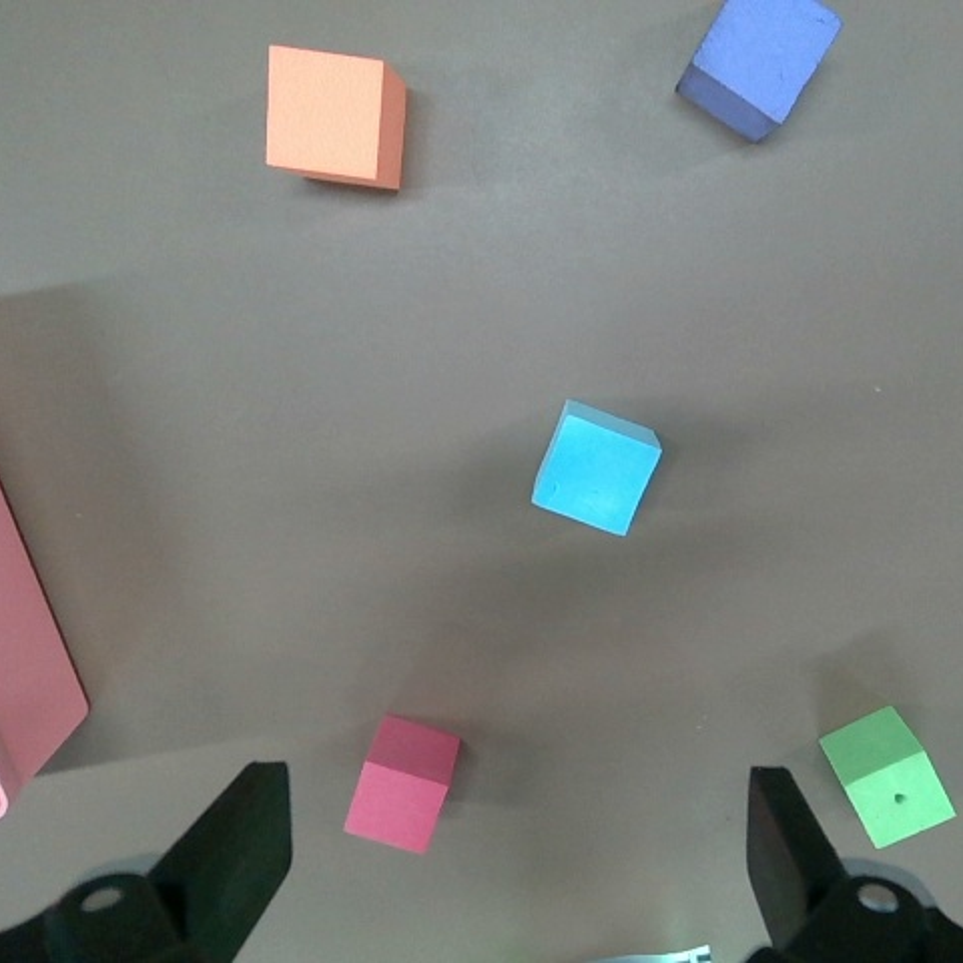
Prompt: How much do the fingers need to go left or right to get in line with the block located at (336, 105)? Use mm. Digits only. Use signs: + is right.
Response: -115

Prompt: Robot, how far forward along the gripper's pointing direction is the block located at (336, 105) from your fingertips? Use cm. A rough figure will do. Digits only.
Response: 27

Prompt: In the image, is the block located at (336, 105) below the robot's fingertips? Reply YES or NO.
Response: NO

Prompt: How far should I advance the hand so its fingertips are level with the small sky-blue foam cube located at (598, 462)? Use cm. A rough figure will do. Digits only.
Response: 31

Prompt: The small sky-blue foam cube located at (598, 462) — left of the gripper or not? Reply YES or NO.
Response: NO

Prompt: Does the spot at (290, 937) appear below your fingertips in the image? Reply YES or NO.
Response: YES

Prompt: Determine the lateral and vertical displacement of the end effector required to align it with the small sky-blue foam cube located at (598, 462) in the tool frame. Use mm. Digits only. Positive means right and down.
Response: (26, -52)

